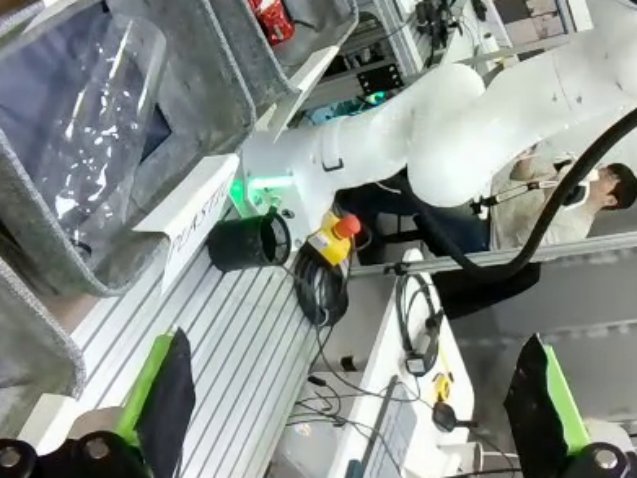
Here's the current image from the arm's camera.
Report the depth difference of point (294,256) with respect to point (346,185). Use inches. By about 6.0 in.
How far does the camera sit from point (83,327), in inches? Depth: 23.0 in.
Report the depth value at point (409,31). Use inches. Somewhere near 64.4 in.
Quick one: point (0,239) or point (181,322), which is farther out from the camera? Point (181,322) is more distant.
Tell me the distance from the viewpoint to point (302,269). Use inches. I'd estimate 43.6 in.
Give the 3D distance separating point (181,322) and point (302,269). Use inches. Roughly 13.3 in in a straight line.
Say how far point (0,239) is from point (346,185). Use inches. ~23.8 in
